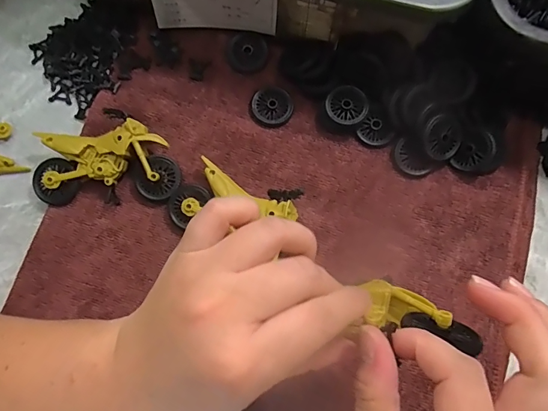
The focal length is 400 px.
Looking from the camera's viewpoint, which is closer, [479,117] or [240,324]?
[240,324]

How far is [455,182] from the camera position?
34.2 cm

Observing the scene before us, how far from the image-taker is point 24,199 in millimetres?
343

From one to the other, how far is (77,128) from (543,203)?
0.411 meters

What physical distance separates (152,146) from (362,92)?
7.31 inches

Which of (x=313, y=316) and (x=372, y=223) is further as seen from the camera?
(x=372, y=223)

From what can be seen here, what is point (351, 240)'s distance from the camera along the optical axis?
0.331 metres

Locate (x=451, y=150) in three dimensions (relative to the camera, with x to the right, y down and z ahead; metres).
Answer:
(0.149, -0.046, 0.336)

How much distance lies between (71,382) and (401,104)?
0.299 m

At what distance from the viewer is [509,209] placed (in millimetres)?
335

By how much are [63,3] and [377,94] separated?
0.313 meters

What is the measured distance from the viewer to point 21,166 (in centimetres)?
34.7

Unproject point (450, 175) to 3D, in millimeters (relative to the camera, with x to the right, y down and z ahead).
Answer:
(152, -26, 345)

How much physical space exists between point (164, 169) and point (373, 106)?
18.6 centimetres

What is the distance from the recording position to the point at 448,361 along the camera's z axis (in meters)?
0.161

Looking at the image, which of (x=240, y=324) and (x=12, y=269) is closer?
(x=240, y=324)

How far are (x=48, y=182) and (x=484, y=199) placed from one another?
1.179 ft

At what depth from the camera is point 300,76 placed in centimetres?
34.9

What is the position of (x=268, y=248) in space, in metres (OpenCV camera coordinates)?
(-0.002, 0.019, 0.175)

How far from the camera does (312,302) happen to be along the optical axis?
16.9 cm

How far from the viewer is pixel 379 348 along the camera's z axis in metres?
0.178
